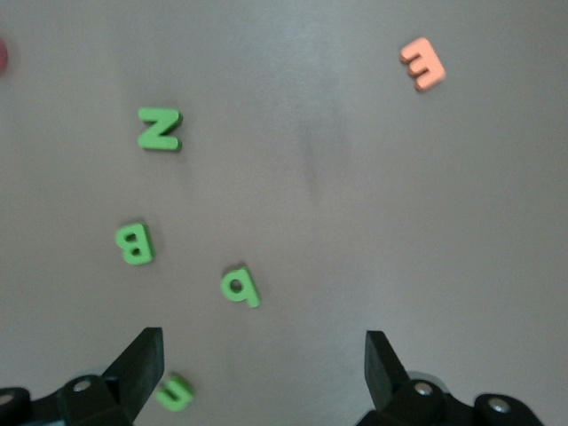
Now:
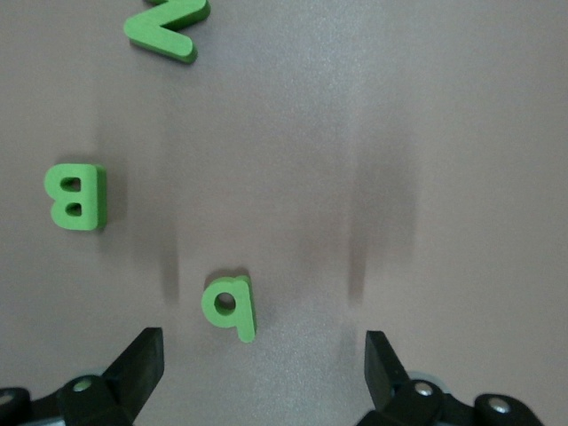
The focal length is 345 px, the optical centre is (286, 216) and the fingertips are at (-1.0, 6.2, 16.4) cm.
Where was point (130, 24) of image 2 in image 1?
[141, 139]
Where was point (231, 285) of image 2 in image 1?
[237, 273]
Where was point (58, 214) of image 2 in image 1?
[127, 257]
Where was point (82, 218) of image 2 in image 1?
[141, 256]
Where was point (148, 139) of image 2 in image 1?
[167, 200]
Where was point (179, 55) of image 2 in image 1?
[172, 148]
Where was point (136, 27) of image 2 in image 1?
[144, 140]
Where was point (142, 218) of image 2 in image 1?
[175, 247]
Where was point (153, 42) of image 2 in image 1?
[156, 145]
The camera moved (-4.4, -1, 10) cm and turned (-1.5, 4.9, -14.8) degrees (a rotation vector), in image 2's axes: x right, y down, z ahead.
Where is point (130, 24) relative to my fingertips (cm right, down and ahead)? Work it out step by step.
Same point in image 1: (141, 139)
Lens distortion: small
Without the rotation = (141, 139) rotated by (1.5, -4.9, 14.8) degrees = (131, 86)
Parallax in y = 86 - 24 = 62 px
Pixels from centre = 86 - 216 = -130 px
Depth = (focal length * move down - pixels from centre * move ahead) / parallax = (345 * (-1) - (-130) * 10) / 62 = (-345 - (-1300)) / 62 = 955 / 62 = 15.4 cm
Right of the camera = (x - centre x) * depth / focal length = (130 - 286) * 15.4 / 345 = -7.0 cm
Down from the camera = (y - centre y) * depth / focal length = (24 - 216) * 15.4 / 345 = -8.6 cm
From the fingertips = (right, down, depth) - fingertips = (-7.0, -8.6, 15.4) - (-1.0, 6.2, 16.4) = (-6.0, -14.8, -1.0) cm
Would the fingertips close on that exact spot? no
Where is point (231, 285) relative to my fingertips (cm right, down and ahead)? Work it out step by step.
Same point in image 1: (237, 273)
Lens distortion: small
Without the rotation = (237, 273) rotated by (1.5, -4.9, 14.8) degrees = (195, 246)
Parallax in y = 246 - 285 = -39 px
Pixels from centre = 246 - 216 = 30 px
Depth = (focal length * move down - pixels from centre * move ahead) / parallax = (345 * (-1) - 30 * 10) / (-39) = (-345 - 300) / (-39) = -645 / (-39) = 16.5 cm
Right of the camera = (x - centre x) * depth / focal length = (231 - 286) * 16.5 / 345 = -2.6 cm
Down from the camera = (y - centre y) * depth / focal length = (285 - 216) * 16.5 / 345 = 3.3 cm
From the fingertips = (right, down, depth) - fingertips = (-2.6, 3.3, 16.5) - (-1.0, 6.2, 16.4) = (-1.6, -2.9, 0.1) cm
Would the fingertips close on that exact spot? no
